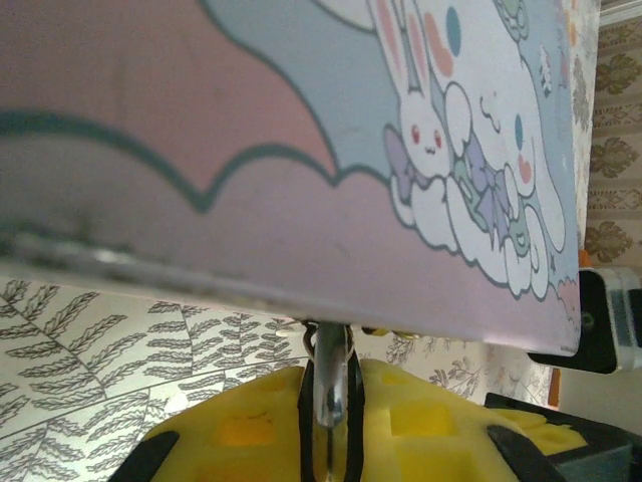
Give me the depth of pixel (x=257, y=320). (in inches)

Approx. 5.5 inches.

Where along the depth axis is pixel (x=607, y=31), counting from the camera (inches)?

Approx. 26.2 inches.

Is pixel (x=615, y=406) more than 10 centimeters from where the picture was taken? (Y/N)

Y.

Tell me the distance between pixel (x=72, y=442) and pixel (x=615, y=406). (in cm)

Approx. 19.5 centimeters.

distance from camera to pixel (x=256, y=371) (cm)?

Approx. 14.0 centimeters.

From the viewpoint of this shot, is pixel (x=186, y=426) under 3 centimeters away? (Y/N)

N.

